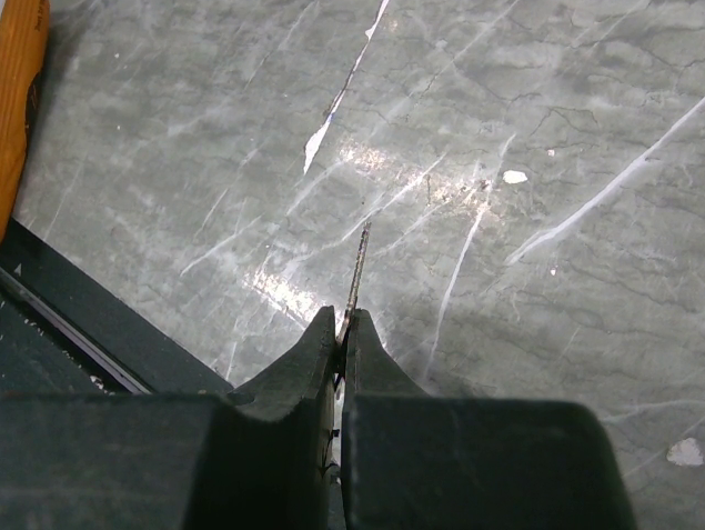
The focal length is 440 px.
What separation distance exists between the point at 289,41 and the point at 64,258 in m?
0.178

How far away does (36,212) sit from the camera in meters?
0.267

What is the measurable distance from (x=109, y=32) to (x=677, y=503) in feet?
1.139

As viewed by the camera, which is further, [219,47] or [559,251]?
[219,47]

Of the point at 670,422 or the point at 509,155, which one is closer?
the point at 670,422

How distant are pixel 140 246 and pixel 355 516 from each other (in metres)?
0.233

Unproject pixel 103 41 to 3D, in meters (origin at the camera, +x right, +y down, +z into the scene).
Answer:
(-0.147, -0.132, 0.258)

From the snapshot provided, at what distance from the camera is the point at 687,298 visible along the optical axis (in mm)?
138

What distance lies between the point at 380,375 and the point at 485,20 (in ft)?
0.508

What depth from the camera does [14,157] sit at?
26.6 cm

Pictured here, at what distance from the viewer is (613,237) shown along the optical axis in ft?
0.486

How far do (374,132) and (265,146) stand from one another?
0.179ft

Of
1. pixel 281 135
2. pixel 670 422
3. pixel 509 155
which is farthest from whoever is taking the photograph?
pixel 281 135

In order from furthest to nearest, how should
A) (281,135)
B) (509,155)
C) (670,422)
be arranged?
(281,135) → (509,155) → (670,422)

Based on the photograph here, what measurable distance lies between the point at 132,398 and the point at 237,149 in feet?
0.638

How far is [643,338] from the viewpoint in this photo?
0.142 m

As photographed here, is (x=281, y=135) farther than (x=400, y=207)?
Yes

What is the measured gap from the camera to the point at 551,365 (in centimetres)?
15.2

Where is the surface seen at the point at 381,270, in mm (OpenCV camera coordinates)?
(12, 2, 179)

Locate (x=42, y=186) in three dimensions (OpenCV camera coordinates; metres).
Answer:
(-0.189, -0.048, 0.267)

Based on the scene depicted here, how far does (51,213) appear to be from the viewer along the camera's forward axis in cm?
26.1

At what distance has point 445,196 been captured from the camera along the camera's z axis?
0.172m

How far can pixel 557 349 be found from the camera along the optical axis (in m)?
0.152
